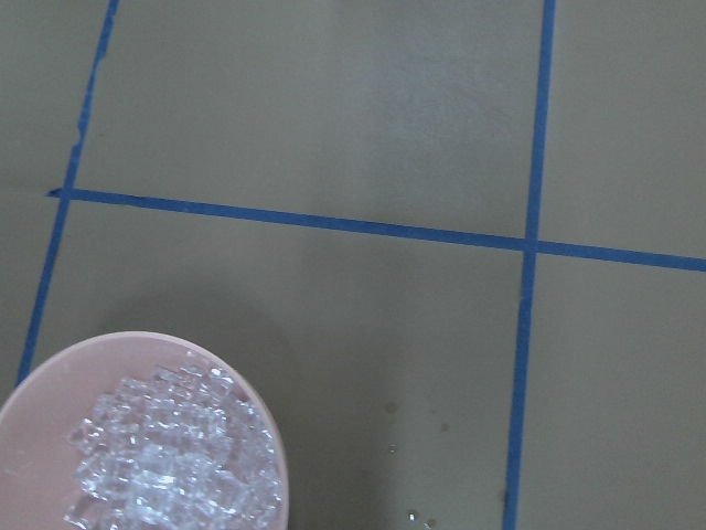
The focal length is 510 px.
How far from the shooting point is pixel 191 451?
1.193 feet

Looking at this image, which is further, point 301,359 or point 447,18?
point 447,18

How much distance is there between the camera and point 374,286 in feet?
1.368

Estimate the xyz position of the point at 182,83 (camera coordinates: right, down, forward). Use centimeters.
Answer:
(-15.7, -16.4, 46.6)

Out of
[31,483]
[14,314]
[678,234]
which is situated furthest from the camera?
[14,314]

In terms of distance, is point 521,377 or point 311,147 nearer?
point 521,377

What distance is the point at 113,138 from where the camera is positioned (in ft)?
1.517

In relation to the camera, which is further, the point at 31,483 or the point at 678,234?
the point at 678,234

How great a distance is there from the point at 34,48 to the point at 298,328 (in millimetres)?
376

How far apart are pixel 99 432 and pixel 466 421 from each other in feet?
0.903

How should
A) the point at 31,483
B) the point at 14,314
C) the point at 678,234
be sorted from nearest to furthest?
the point at 31,483 → the point at 678,234 → the point at 14,314

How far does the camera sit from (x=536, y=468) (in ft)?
1.253

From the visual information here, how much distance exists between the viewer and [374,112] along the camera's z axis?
0.445 meters

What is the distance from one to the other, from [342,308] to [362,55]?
22.6cm

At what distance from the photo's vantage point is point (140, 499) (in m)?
0.355

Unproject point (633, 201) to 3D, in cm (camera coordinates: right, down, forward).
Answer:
(22.5, -5.0, 41.1)

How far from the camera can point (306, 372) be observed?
1.342 ft

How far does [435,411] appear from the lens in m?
0.396

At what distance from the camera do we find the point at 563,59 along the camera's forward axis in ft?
1.440

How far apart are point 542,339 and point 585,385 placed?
4.6 centimetres

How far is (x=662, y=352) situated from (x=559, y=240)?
0.373 ft

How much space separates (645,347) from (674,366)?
0.024 m

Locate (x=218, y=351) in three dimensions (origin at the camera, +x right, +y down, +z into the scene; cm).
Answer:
(-11.1, 7.2, 41.8)
